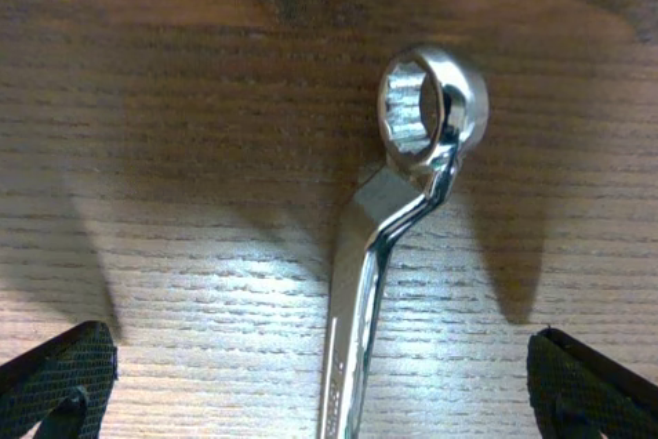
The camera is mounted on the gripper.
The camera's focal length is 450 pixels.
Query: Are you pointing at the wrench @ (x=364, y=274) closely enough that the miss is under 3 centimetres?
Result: Yes.
